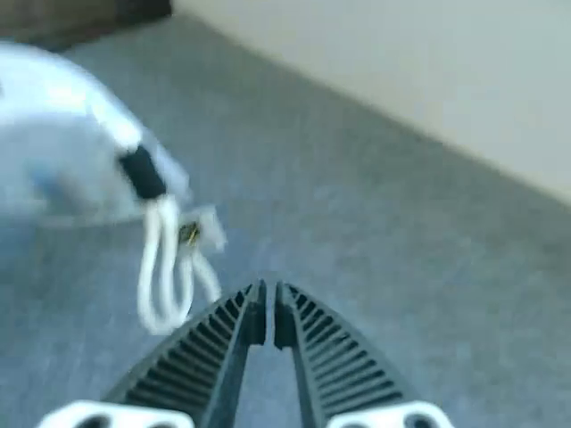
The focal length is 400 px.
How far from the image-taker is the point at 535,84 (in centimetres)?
36.1

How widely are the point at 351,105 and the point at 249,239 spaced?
0.763 feet

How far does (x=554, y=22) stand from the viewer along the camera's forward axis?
0.320 meters

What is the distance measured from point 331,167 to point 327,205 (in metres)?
0.054

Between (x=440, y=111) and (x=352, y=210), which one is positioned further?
(x=440, y=111)

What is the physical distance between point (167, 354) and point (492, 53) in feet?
1.291

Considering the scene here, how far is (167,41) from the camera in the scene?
1.850ft

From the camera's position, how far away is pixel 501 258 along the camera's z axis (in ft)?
1.120

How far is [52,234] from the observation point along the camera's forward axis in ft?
1.111

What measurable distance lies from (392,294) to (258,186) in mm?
160

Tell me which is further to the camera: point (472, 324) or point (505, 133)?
point (505, 133)

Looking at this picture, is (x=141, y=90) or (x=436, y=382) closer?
(x=436, y=382)

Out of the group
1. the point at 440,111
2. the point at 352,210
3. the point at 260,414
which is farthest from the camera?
the point at 440,111

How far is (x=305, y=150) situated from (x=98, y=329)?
0.833 ft

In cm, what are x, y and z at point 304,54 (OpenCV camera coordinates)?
(1.1, -21.2, 53.5)

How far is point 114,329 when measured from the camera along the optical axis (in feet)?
0.938

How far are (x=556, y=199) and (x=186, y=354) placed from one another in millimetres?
409

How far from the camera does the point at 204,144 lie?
426 millimetres

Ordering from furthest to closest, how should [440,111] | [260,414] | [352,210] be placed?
[440,111], [352,210], [260,414]

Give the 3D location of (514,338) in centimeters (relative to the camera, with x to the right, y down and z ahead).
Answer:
(15.8, 9.0, 29.4)

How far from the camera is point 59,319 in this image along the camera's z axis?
0.947 feet

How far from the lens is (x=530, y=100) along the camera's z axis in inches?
14.67

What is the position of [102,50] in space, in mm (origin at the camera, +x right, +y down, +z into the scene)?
(-260, -220, 540)
